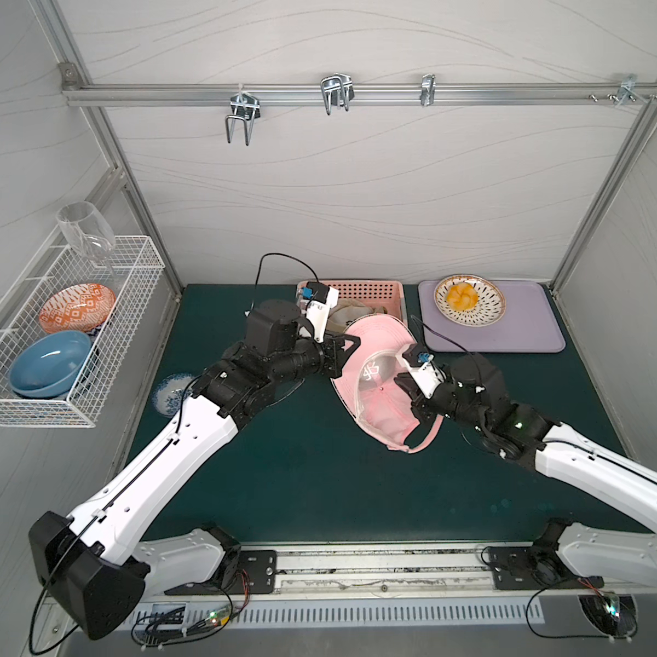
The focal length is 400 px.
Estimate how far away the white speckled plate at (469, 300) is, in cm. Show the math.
True size ≈ 20.1 cm
Opposite edges: (434, 300), (504, 300)
Size in the image = 504 − 434 = 70 px
Depth = focal length × true size / size in the image = 400 × 20.1 / 70 = 114.9 cm
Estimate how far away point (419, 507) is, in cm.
82.5
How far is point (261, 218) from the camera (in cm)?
106.8
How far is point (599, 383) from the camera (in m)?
1.081
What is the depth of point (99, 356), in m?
0.615
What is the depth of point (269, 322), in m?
0.510
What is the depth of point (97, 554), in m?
0.383
